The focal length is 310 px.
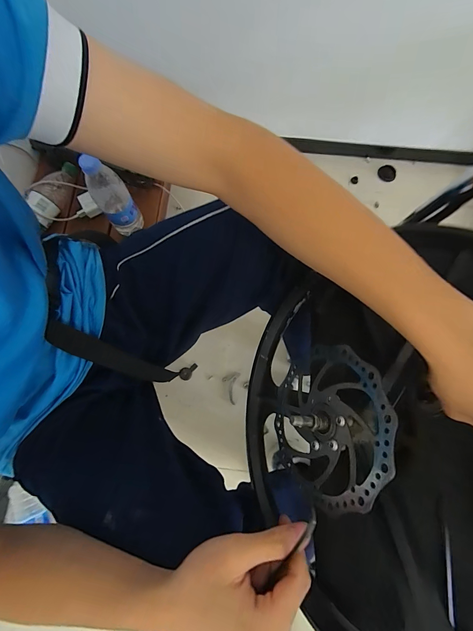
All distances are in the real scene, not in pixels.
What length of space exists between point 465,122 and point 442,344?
920 mm

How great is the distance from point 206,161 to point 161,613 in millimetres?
352

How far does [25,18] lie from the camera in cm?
17.0

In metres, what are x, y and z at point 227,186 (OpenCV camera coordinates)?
(-0.007, -0.105, 0.253)

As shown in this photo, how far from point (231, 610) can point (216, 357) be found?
24.09 inches

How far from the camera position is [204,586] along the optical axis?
226mm

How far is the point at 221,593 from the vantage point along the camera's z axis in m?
0.219

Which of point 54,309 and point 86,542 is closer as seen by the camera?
point 86,542

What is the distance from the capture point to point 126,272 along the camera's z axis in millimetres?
448

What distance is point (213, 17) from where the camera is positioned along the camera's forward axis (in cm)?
54.9

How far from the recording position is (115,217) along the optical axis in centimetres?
61.2

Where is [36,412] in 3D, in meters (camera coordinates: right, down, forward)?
(-0.260, 0.126, 0.402)

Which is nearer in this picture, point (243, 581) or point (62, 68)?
point (62, 68)

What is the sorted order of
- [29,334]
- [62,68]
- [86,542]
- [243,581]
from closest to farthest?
[62,68]
[243,581]
[86,542]
[29,334]

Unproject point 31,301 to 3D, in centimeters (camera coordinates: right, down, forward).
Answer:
(-22.1, -1.5, 33.4)

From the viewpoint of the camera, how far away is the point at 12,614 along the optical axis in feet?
0.935

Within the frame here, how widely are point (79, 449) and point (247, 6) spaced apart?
72.1 centimetres

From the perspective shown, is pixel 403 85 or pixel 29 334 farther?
pixel 403 85

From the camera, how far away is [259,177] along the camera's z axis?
0.238 metres

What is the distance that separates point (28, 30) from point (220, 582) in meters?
0.370

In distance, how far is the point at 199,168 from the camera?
248 mm

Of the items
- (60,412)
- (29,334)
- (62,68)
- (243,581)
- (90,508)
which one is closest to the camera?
(62,68)
